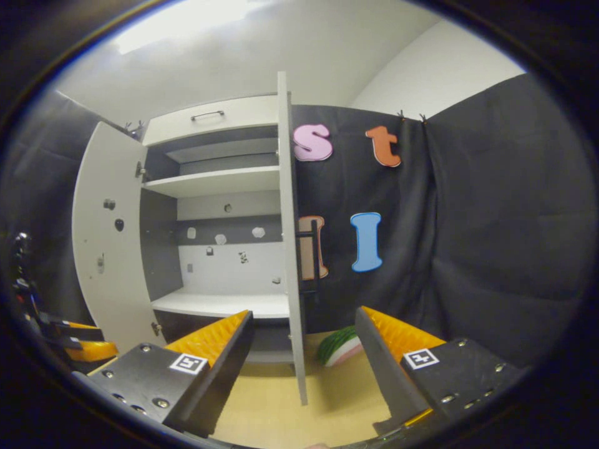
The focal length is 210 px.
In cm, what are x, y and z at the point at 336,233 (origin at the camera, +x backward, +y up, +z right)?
(-89.5, -4.6, 16.9)

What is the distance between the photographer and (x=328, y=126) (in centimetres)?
92.4

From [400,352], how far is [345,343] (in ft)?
2.302

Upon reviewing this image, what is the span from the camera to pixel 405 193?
0.944 meters

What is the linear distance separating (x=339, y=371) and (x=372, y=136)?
49.59 inches

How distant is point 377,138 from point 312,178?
47.8cm

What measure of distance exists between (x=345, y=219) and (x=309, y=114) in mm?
670

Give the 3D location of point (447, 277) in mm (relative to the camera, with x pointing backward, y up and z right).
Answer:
(-819, -313, 791)

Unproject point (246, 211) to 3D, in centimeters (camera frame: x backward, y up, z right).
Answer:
(-78.4, 5.9, -21.2)

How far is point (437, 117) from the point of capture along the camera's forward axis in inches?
33.15

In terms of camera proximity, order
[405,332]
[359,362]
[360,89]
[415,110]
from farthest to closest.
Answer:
1. [360,89]
2. [415,110]
3. [359,362]
4. [405,332]

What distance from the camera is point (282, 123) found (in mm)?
271

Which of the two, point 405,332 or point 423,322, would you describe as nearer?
point 405,332

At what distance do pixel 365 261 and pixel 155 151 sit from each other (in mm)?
1042

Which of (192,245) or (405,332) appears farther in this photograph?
(192,245)

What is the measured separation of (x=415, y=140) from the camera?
0.966 metres

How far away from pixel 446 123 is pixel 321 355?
1481 mm

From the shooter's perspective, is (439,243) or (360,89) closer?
(439,243)

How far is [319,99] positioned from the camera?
7.185 feet

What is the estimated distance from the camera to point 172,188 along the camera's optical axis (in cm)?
58.7

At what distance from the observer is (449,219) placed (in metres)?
0.850

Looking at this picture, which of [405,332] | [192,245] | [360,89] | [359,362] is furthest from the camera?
[360,89]

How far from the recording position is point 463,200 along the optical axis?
75.6cm
